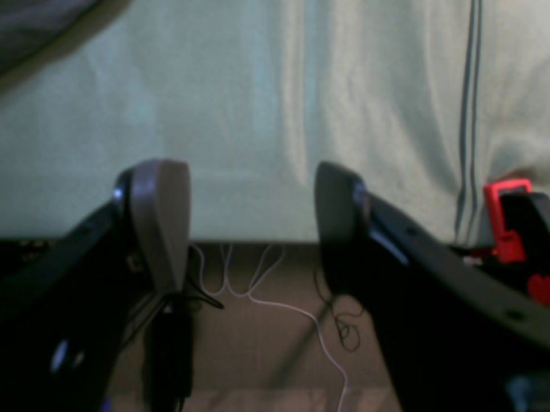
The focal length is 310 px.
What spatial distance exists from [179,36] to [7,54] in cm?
10.7

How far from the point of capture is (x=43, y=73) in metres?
0.19

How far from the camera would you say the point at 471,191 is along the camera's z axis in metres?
0.23

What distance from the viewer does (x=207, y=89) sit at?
0.674 ft

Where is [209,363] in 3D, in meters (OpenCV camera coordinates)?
(-0.185, 0.446, 0.876)

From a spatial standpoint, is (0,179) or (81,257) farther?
(0,179)

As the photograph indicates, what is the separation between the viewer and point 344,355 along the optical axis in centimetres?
93.7

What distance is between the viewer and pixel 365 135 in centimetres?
22.2

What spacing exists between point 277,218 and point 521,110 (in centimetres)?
19.6

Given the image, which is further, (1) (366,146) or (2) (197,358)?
(2) (197,358)

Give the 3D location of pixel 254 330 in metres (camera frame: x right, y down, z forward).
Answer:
(-0.060, 0.361, 0.905)

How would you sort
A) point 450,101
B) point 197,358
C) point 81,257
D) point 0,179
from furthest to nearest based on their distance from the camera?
point 197,358 → point 450,101 → point 0,179 → point 81,257

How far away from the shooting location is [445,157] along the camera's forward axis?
9.01 inches

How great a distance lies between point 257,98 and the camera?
21.0 cm

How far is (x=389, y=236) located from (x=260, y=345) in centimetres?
92.1

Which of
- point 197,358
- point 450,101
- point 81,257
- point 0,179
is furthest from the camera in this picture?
point 197,358

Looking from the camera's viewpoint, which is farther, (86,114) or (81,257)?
(86,114)

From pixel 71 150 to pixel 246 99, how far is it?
0.383 feet

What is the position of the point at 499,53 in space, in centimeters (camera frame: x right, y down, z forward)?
(16.4, -11.2, 24.1)

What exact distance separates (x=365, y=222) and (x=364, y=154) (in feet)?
0.49

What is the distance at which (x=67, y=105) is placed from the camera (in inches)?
7.48

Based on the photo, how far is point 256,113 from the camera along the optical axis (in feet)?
0.69

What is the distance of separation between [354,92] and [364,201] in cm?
16.1
